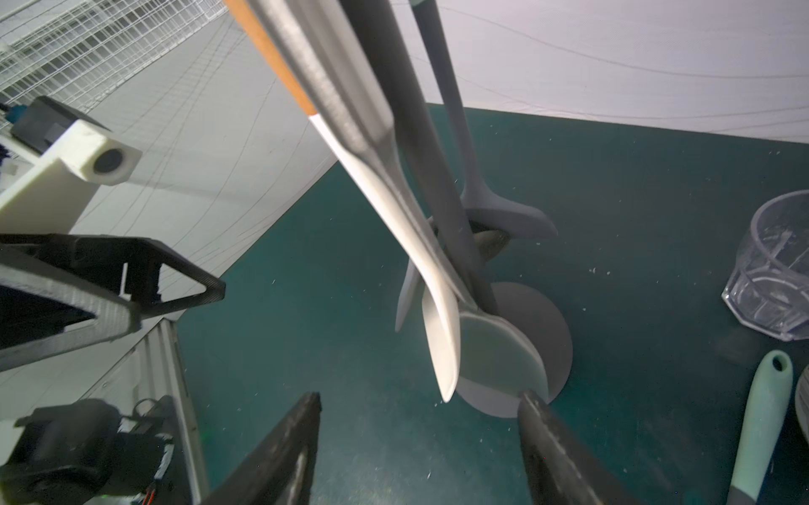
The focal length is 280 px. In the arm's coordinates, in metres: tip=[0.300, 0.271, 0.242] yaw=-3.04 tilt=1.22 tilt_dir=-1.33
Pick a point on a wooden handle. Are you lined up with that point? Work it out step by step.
Wooden handle: at (265, 46)
Where the gripper would land if it went straight down: (507, 479)
Error right in the image ≈ -0.011 m
Error up in the image ≈ 0.063 m
Image right, in the arm's axes = (cos(yaw), sin(yaw)) = (cos(-3.04), sin(-3.04)) = (-0.995, -0.101)
Image up, in the arm's axes = (-sin(yaw), cos(yaw)) = (0.101, -0.995)
Move = error right × image right + error up × image up = -0.011 × (-0.995, -0.101) + 0.063 × (0.101, -0.995) = (0.017, -0.062) m
New position = tip + move = (0.300, 0.271) + (0.017, -0.062) = (0.317, 0.209) m
Length of the move = √(0.017² + (-0.062)²) = 0.064 m
Lined up (within 0.02 m)? 0.064 ≥ 0.02, so no
